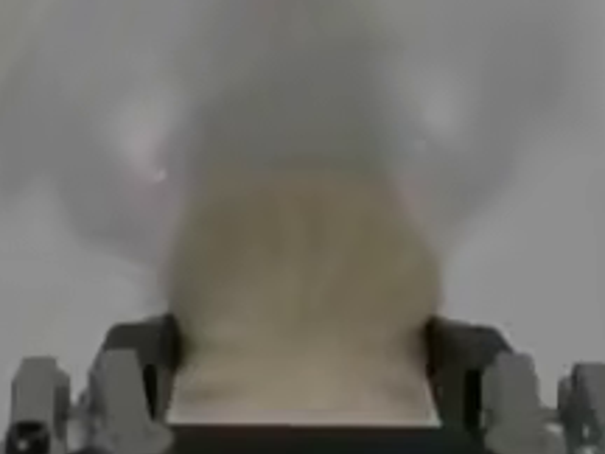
Distance from camera to the spot at (466, 449): does it exceed 38 centimeters? (Y/N)
Answer:
N.
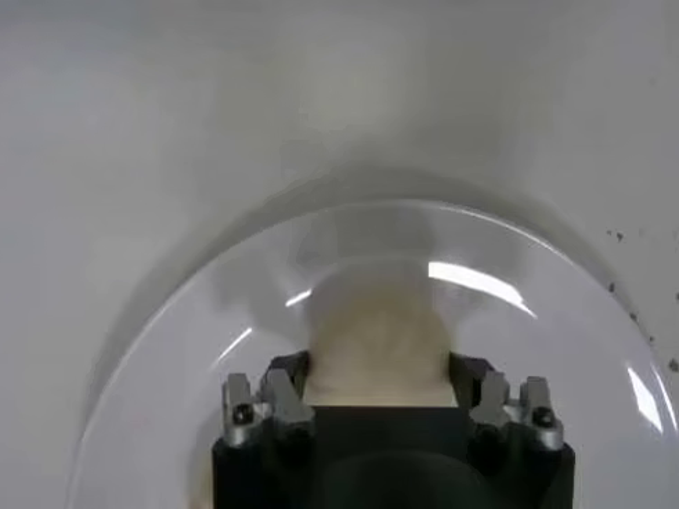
Distance from camera to the spot at (649, 31): does it exceed 49 centimeters? (Y/N)
Answer:
N.
